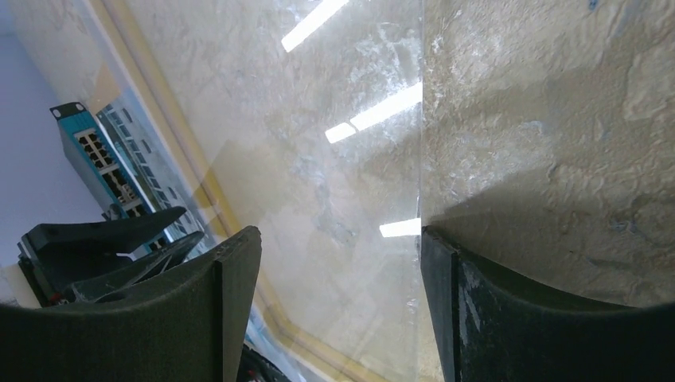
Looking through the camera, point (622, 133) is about eight centimetres away.
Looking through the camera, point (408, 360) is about twenty-two centimetres away.
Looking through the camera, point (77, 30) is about thirty-six centimetres away.
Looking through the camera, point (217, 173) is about twenty-nine centimetres away.
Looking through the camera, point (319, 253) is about twenty-three centimetres away.
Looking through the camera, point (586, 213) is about ten centimetres away.
